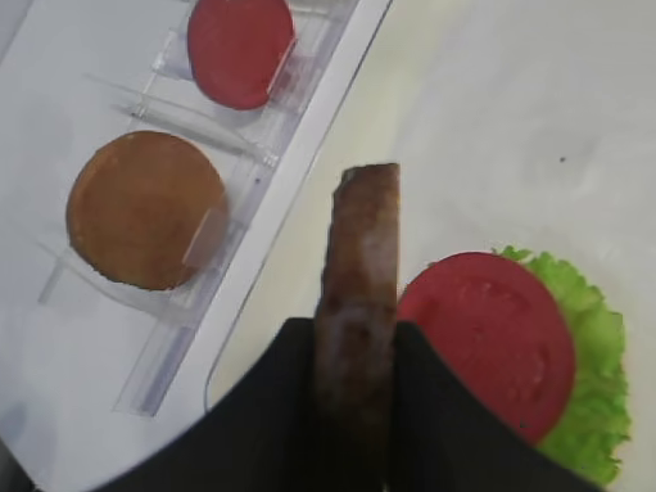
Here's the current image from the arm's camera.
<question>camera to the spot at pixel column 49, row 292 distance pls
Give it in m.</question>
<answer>0.508 metres</answer>
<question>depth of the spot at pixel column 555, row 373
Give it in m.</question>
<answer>0.240 metres</answer>
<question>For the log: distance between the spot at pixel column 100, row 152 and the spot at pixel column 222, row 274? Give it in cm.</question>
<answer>10.5 centimetres</answer>
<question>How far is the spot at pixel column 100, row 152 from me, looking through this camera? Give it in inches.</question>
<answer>13.8 inches</answer>
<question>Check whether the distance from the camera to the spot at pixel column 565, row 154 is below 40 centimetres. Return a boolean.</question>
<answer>true</answer>
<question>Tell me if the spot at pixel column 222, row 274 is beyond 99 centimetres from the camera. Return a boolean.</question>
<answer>false</answer>
